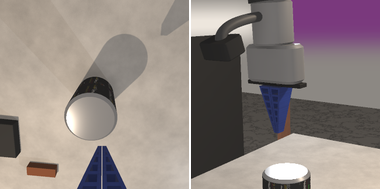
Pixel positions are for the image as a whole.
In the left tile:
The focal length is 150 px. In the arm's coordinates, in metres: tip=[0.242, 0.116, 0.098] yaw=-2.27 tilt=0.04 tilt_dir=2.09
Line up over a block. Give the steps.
Block: pixel (41, 169)
Where the gripper would land: (102, 122)
Gap right in the picture ≈ -0.143 m
Gap up in the picture ≈ -0.182 m
Picture right, in the arm's axes = (cos(yaw), sin(yaw)) = (cos(-2.27), sin(-2.27)) = (-0.644, -0.765)
Picture up, in the arm's axes = (-sin(yaw), cos(yaw)) = (0.765, -0.644)
Move = gap right * picture right + gap up * picture up = -0.143 * (-0.644, -0.765) + (-0.182) * (0.765, -0.644) = (-0.047, 0.227) m
Goal = tip + move = (0.242, 0.116) + (-0.047, 0.227) = (0.195, 0.343) m
Length of the move = sqrt((-0.047)^2 + 0.227^2) = 0.232 m
Lined up before moving (within 0.02 m)? 0.232 >= 0.02, so no
